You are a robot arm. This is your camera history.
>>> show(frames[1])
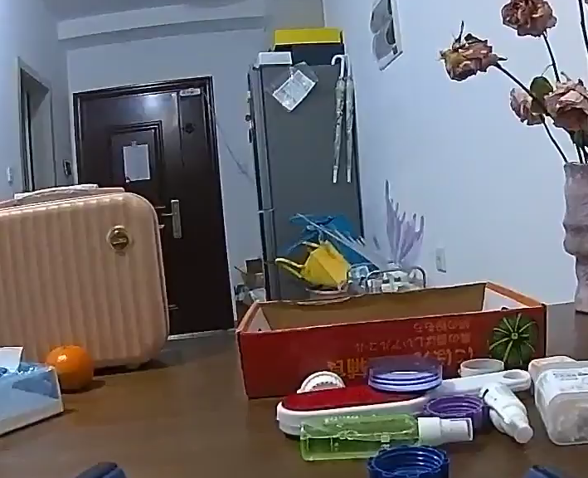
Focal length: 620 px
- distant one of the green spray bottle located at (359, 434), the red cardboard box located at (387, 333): red cardboard box
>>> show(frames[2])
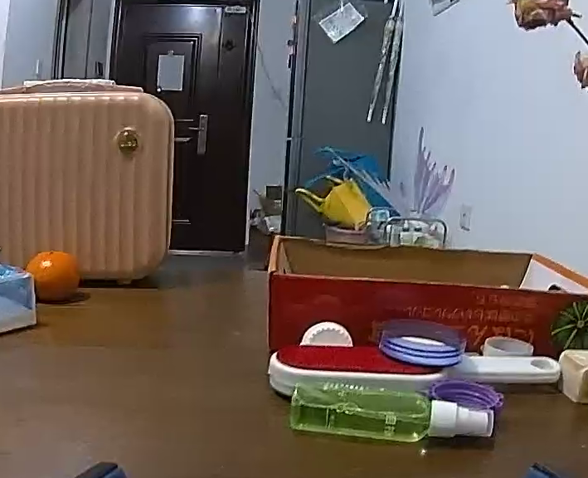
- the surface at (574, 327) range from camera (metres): 0.532
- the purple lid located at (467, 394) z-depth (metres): 0.407
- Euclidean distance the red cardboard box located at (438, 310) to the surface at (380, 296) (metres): 0.053
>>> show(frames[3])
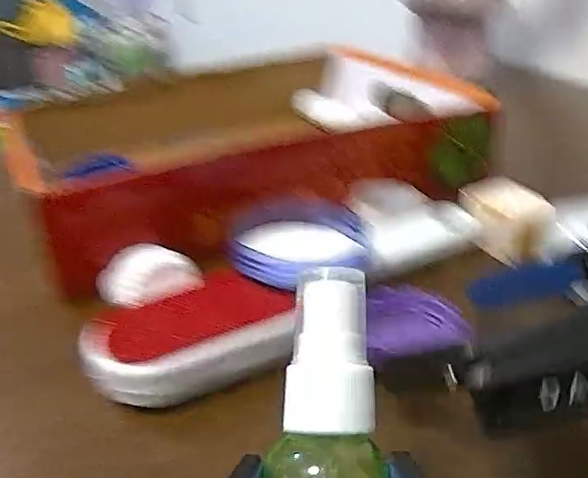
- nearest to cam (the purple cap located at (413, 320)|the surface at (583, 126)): purple cap located at (413, 320)
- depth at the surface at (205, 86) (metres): 0.558
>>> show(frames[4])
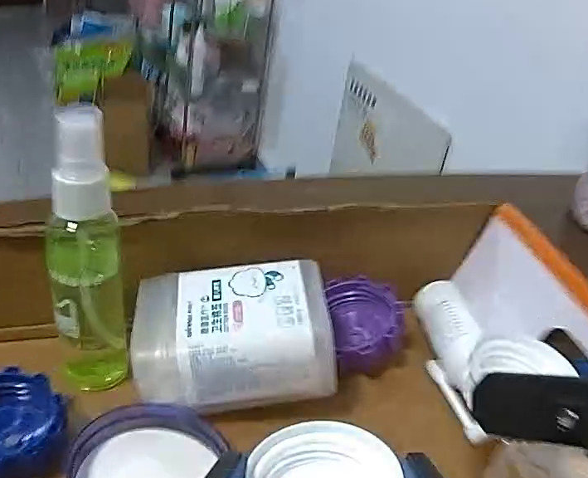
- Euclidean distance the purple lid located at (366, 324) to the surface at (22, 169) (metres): 2.007
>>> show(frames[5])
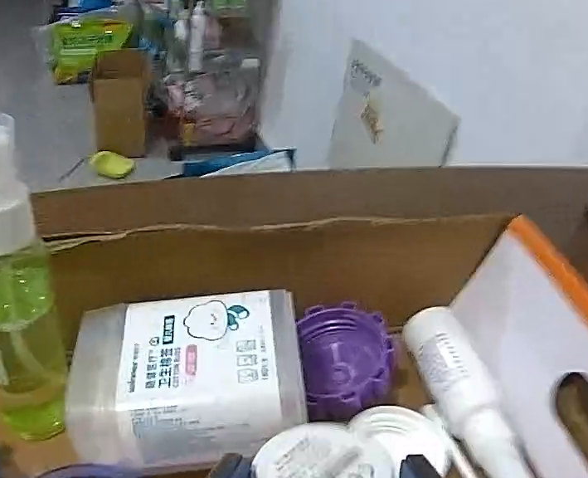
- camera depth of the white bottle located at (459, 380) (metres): 0.252
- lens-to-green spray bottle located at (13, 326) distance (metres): 0.194
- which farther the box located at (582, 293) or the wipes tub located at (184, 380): box
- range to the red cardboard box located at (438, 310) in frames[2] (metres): 0.529
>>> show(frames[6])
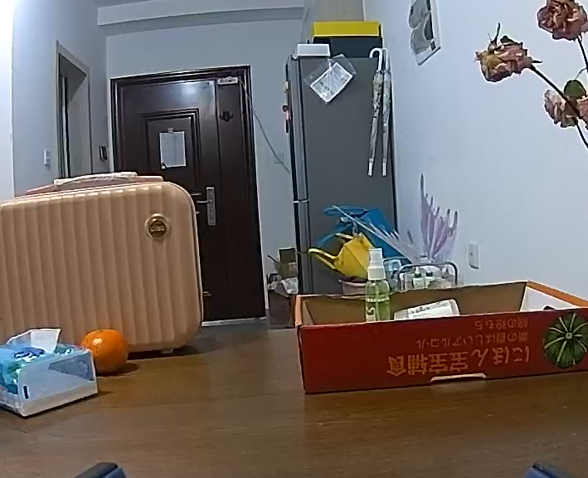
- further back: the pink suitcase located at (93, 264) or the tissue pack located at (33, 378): pink suitcase
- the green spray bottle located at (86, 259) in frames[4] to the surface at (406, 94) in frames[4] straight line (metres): 1.070
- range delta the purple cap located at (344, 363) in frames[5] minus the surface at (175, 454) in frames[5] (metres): 0.051
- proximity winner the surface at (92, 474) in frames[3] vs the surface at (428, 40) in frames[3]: surface at (92, 474) in frames[3]
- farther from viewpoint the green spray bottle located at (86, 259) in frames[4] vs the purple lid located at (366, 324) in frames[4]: purple lid
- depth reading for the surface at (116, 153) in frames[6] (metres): 5.120
